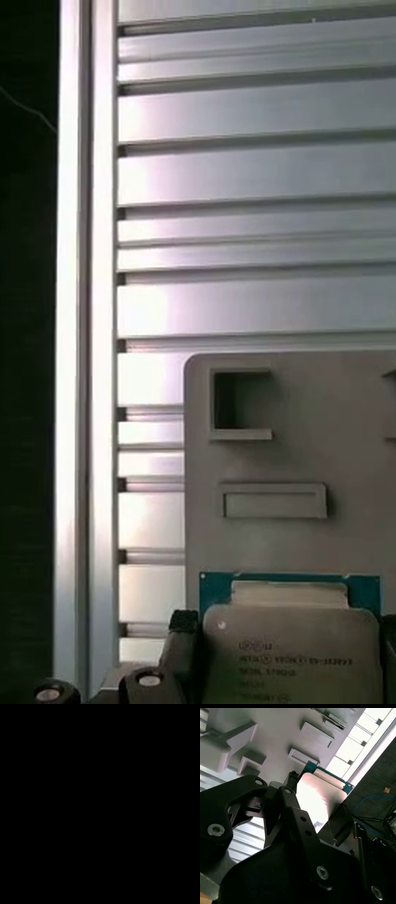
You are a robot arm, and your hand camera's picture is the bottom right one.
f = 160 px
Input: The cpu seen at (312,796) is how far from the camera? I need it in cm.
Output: It's about 14.7 cm away.
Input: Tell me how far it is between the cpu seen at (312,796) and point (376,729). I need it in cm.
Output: 21.1 cm
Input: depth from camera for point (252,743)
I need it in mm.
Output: Approximately 285 mm.
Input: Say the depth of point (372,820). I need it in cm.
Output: It's about 125.8 cm away.
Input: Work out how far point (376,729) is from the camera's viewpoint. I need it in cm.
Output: It's 26.9 cm away.
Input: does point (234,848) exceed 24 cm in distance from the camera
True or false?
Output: True.
